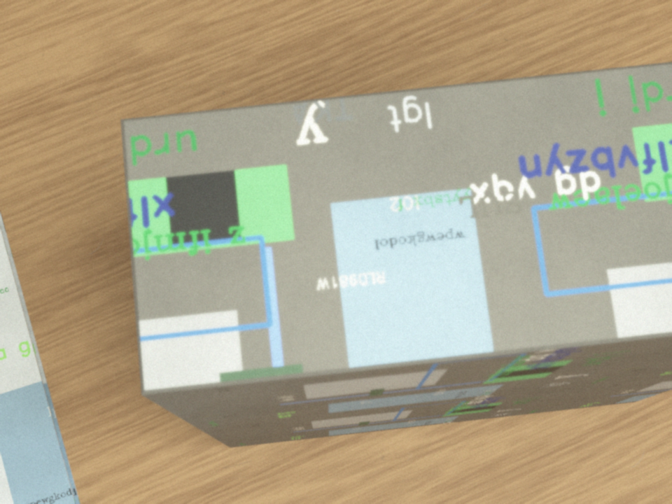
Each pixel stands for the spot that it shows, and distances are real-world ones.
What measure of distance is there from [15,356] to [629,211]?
27.4 centimetres

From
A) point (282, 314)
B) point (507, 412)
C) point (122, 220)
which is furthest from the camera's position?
point (122, 220)

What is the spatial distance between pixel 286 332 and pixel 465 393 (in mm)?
98

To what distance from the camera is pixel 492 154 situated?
244mm

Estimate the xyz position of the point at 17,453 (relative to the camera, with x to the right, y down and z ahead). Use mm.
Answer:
(-118, 75, 433)

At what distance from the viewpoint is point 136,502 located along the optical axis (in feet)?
1.439

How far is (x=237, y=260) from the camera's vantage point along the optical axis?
0.239m

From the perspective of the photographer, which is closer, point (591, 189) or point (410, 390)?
point (591, 189)

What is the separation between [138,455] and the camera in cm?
44.2

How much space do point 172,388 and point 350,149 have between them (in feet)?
0.202

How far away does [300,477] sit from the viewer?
17.36 inches

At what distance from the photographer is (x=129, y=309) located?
0.454 metres

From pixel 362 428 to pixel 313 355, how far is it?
0.623 feet

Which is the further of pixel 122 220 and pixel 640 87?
pixel 122 220

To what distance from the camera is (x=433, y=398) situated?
0.324 meters

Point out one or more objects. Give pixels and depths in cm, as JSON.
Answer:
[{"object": "box", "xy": [404, 255], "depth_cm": 24.0}]

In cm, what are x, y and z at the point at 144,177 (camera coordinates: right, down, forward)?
(-4.0, -1.6, 24.3)

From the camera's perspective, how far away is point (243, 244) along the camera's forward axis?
0.787ft
